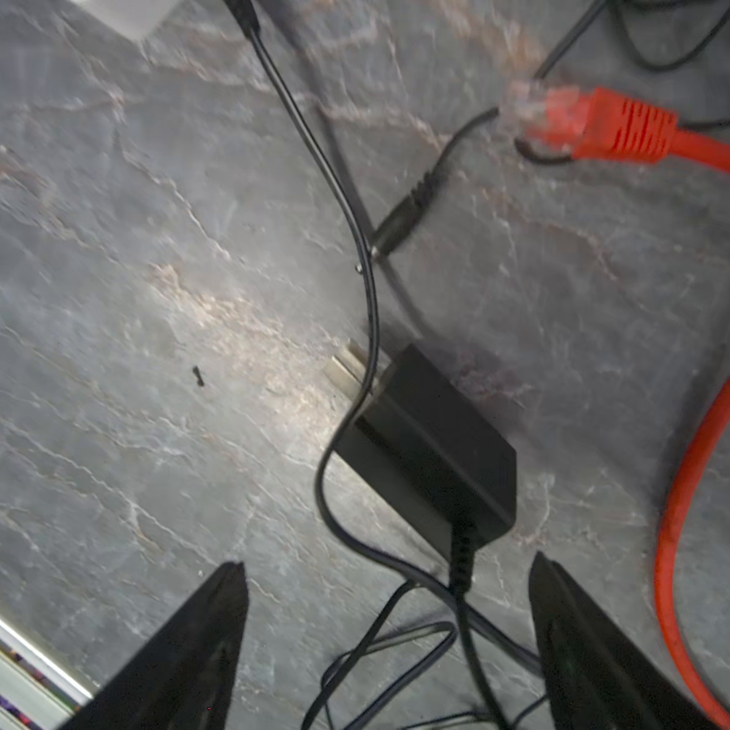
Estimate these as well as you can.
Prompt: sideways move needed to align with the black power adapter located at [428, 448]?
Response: Should be 1.2 centimeters to the right.

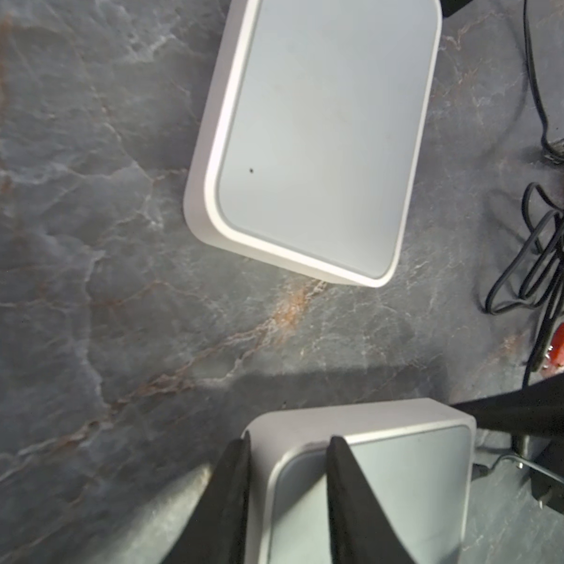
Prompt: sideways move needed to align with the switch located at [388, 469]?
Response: Should be 3.7 centimeters to the right.

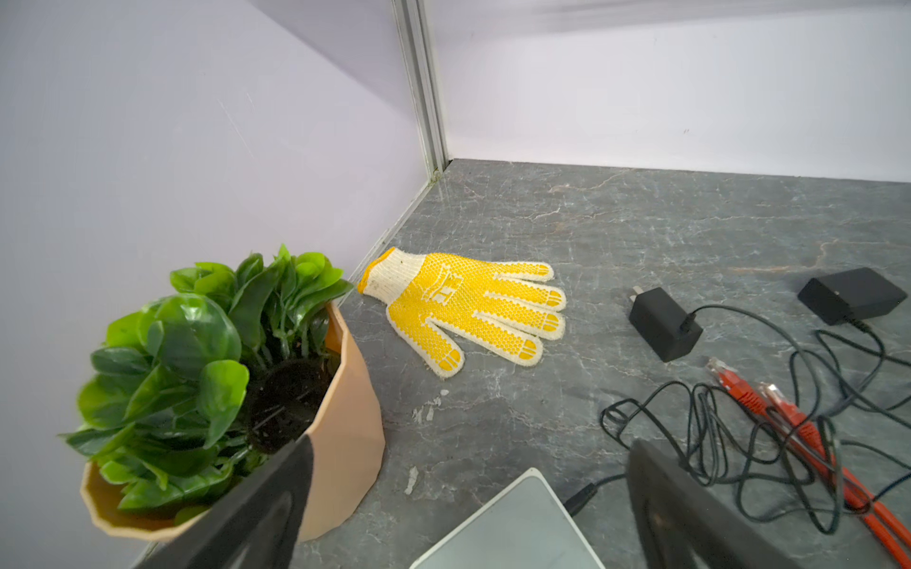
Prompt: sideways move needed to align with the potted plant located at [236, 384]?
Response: Should be 9.7 centimeters to the left.

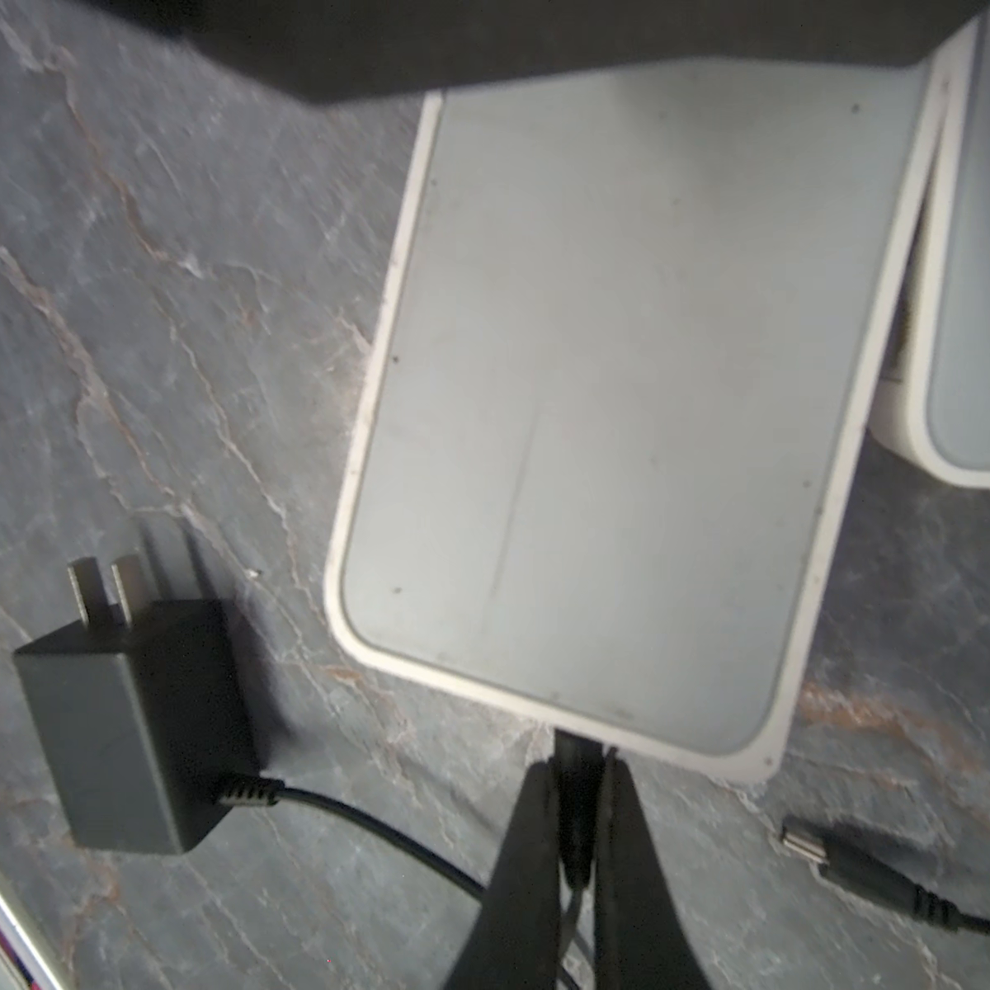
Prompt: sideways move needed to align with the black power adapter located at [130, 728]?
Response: Should be 9.7 centimeters to the left.

